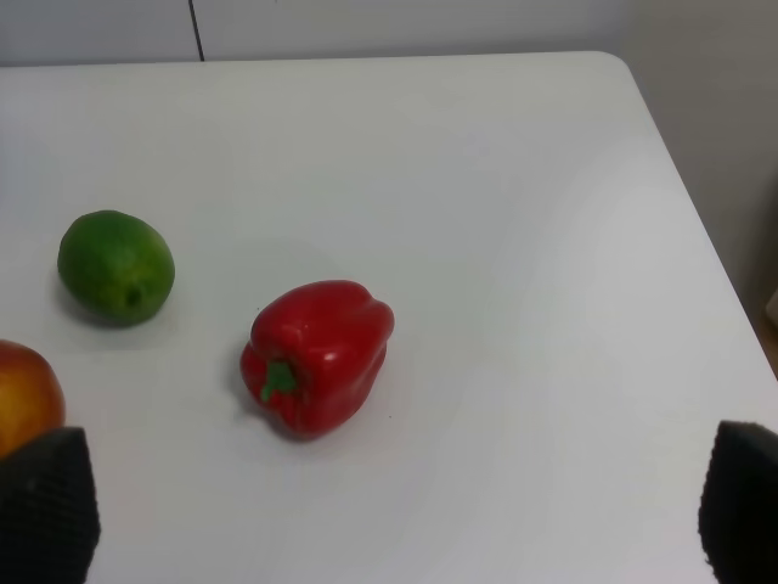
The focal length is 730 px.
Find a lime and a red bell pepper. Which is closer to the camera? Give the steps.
Lime: pixel (114, 262), depth ~ 42.1 cm
Red bell pepper: pixel (311, 359), depth ~ 37.1 cm
Compare the depths: 37.1 < 42.1
Closer to the camera: red bell pepper
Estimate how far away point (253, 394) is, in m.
0.403
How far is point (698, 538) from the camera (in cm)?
37.6
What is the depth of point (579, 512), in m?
0.385
